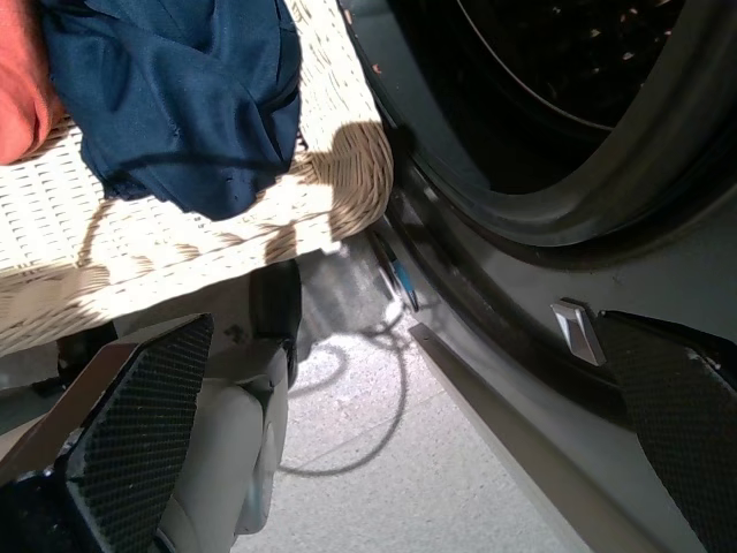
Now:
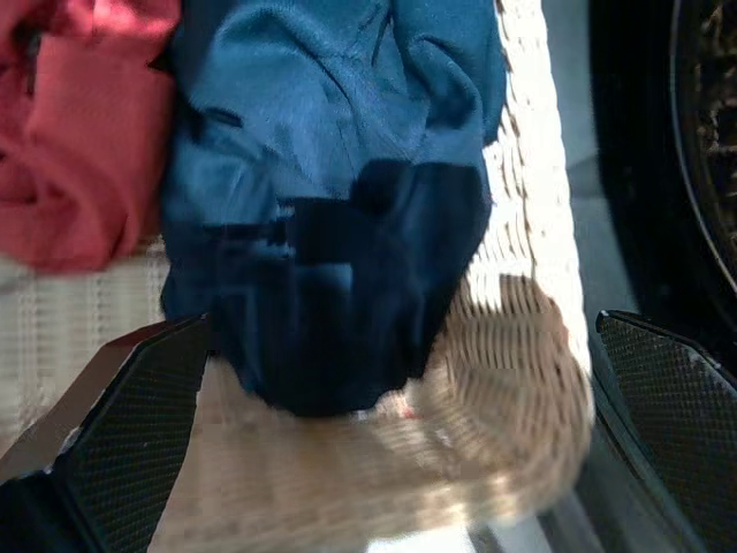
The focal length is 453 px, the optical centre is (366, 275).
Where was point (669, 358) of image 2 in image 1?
on the gripper
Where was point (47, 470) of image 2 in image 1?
on the gripper
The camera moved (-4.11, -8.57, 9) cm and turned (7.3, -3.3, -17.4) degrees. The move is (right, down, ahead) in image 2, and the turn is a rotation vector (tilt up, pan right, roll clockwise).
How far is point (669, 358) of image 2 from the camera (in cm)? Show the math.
In image 1: it moves with the camera, so can't triangulate
Depth by eye ≈ 7.9 cm
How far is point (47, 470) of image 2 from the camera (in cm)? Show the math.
In image 1: it moves with the camera, so can't triangulate
Depth by eye ≈ 5.6 cm
